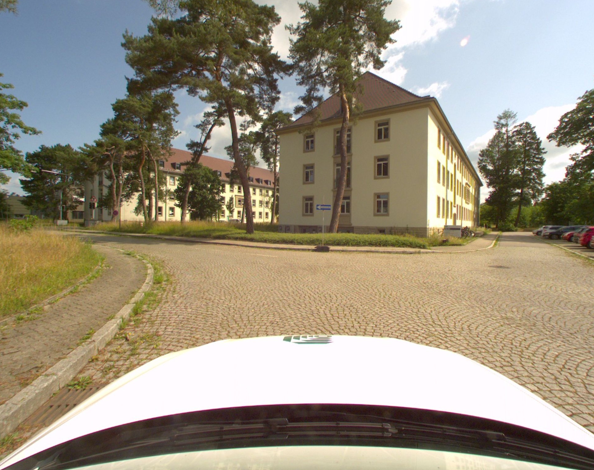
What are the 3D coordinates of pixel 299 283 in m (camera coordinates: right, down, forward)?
(0.08, 1.16, 7.43)

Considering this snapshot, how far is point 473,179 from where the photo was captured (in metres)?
59.1

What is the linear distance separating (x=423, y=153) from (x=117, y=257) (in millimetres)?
24457

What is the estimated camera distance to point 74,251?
8575mm

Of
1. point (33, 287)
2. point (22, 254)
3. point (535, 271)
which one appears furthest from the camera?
point (535, 271)

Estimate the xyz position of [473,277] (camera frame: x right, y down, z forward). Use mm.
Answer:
(4932, 1150, 8291)

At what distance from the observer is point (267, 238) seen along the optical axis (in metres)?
19.5

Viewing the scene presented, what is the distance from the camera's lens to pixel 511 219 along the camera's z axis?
73.7m

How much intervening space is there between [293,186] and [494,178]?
58614 mm

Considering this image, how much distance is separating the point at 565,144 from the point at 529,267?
50925 mm

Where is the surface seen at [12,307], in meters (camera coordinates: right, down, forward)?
(-4.16, 1.04, 4.53)

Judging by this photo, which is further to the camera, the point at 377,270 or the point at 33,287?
the point at 377,270

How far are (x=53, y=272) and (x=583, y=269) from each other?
15.3 m

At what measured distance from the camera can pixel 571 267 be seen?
10.4 m

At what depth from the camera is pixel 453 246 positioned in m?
19.8

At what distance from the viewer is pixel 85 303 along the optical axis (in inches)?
209

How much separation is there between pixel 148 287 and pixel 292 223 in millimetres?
28161

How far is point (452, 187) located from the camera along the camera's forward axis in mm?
37624

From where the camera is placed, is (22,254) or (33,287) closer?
(33,287)

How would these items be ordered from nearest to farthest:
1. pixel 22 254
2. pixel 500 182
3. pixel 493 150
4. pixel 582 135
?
1. pixel 22 254
2. pixel 582 135
3. pixel 500 182
4. pixel 493 150

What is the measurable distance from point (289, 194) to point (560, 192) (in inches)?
2871

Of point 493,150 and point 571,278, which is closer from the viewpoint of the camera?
point 571,278

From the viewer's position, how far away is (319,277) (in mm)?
8174
